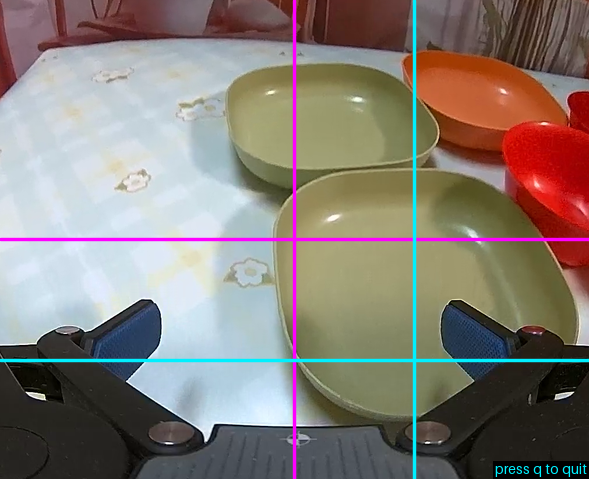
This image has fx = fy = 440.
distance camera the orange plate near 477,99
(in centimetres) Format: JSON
{"result_cm": 38.3}
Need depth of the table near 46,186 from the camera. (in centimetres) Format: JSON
{"result_cm": 28.9}
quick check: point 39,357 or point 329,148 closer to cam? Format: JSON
{"result": "point 39,357"}
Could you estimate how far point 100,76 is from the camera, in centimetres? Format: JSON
{"result_cm": 40.9}
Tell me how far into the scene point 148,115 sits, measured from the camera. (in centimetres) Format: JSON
{"result_cm": 35.4}
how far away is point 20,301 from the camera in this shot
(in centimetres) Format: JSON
{"result_cm": 22.1}
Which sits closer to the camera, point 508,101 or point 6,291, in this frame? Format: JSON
{"result": "point 6,291"}
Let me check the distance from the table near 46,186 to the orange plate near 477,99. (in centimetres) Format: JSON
{"result_cm": 38.8}
